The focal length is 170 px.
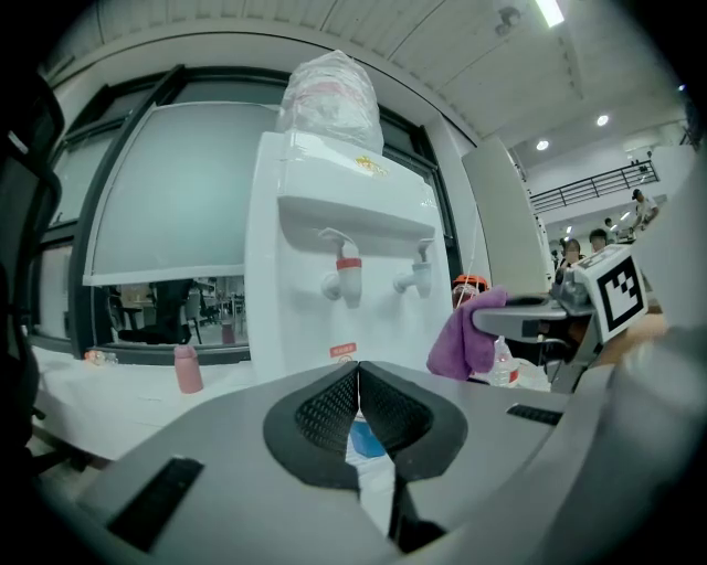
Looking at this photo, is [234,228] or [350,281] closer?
[350,281]

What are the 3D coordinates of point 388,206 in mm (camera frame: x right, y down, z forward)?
(42, -96, 202)

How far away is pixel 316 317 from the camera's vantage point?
18.1cm

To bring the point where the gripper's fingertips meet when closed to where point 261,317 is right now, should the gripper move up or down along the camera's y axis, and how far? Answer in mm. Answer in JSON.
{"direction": "up", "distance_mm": 23}

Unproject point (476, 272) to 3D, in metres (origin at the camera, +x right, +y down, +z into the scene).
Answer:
(0.997, -0.079, 1.195)

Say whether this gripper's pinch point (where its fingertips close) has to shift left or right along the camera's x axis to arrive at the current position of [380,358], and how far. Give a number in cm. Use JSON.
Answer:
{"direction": "right", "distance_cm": 2.6}

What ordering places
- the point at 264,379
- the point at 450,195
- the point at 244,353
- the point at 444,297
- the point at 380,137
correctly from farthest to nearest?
the point at 450,195 > the point at 244,353 > the point at 380,137 > the point at 444,297 > the point at 264,379

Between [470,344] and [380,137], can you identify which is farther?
[380,137]

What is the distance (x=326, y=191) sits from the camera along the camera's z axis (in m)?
0.161

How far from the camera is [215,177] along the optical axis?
626 mm

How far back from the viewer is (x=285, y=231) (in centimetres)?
16.4

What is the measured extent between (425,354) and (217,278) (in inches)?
34.02

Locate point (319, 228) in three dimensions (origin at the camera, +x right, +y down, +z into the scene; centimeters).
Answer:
(-4.2, -6.3, 19.1)

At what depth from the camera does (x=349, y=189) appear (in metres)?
0.176

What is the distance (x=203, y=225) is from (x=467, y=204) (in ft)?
6.059

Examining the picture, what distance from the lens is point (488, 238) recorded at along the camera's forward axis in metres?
1.094

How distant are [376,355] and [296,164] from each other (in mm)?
248

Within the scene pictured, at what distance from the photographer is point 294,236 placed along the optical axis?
0.570 ft

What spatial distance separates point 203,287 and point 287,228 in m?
0.790

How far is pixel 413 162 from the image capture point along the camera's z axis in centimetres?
131.7

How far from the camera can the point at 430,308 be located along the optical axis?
0.264 m

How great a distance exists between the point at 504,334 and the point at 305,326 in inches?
8.41

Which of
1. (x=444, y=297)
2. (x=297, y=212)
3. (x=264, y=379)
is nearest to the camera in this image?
(x=264, y=379)

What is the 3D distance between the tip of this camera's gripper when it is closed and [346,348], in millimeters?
90

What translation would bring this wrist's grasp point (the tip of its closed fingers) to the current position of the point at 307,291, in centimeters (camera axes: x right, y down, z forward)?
(-6.0, -4.2, 6.9)

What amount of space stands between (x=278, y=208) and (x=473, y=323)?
248mm
